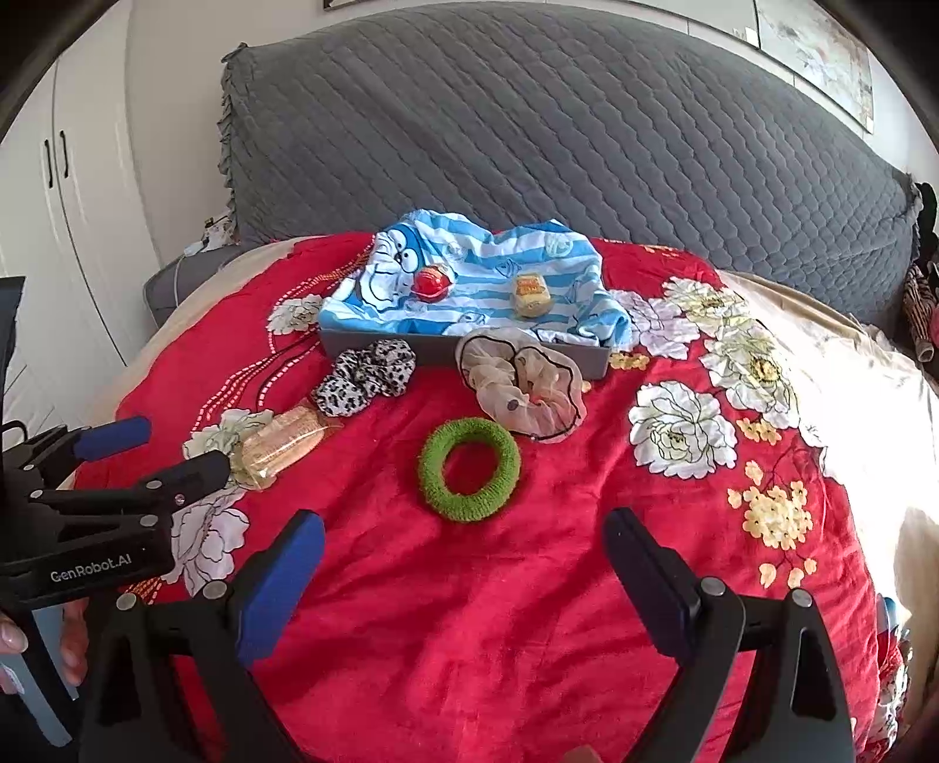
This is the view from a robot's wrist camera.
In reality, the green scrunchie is 7.1 cm wide.
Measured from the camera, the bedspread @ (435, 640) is 16.7 cm away.
